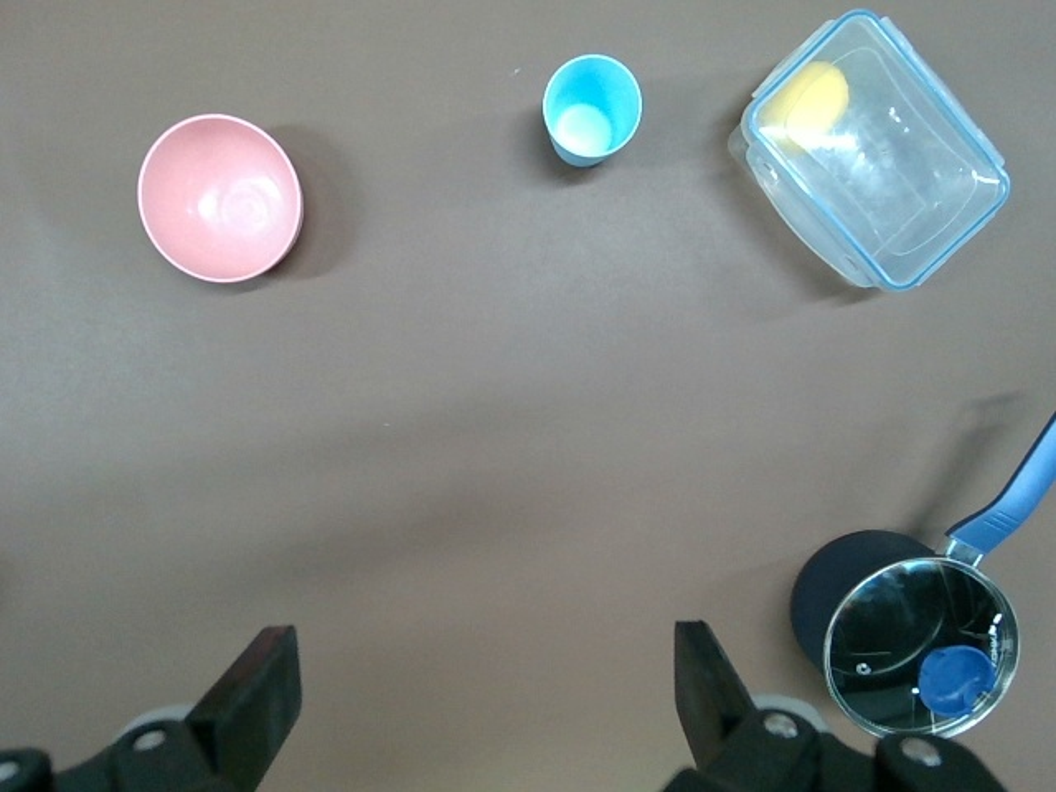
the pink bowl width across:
0.131 m
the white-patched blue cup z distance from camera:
0.554 m
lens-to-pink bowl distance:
0.564 m
